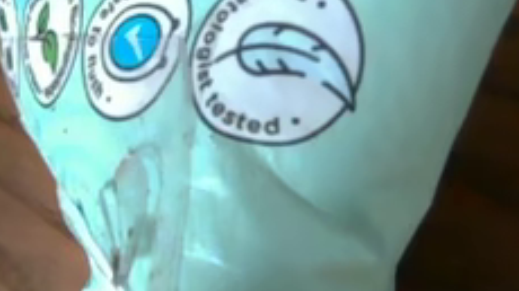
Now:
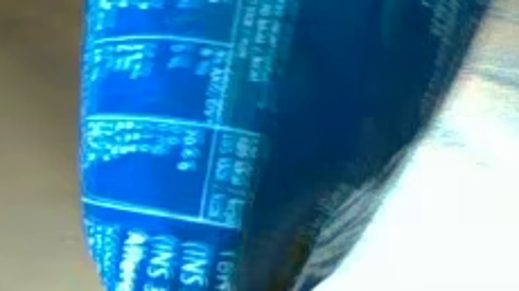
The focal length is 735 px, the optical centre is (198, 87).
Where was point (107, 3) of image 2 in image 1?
moved
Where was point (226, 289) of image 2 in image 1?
moved
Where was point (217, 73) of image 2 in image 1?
moved
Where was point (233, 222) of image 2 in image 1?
moved
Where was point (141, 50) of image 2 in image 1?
moved
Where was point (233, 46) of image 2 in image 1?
moved
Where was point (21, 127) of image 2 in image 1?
out of view
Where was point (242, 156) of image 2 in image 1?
moved
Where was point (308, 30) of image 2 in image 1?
moved
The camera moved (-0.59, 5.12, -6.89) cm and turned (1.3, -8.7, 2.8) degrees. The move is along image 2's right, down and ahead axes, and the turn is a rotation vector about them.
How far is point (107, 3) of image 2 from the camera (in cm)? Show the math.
Same point in image 1: it moved, so can't triangulate
Depth by eye ~ 6.8 cm
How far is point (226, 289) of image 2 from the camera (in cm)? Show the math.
Same point in image 1: it moved, so can't triangulate
Depth by eye ~ 6.5 cm
